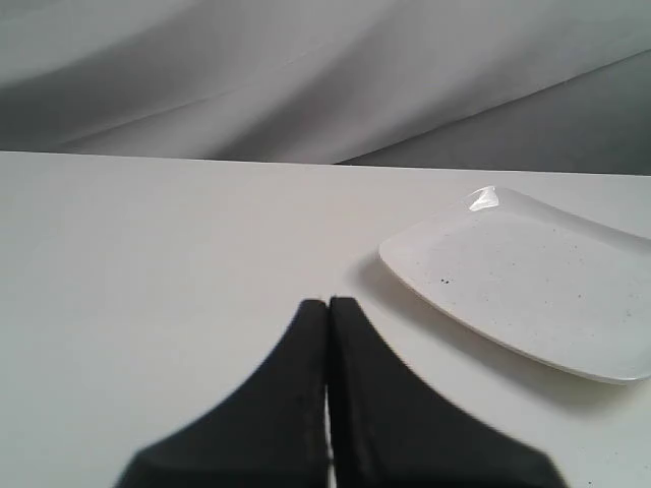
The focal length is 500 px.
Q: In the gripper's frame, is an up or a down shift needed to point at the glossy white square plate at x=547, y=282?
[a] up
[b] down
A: b
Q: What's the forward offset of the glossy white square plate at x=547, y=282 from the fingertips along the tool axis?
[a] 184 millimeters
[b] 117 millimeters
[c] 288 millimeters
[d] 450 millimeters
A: c
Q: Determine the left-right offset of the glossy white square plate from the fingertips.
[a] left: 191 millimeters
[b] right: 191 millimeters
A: b
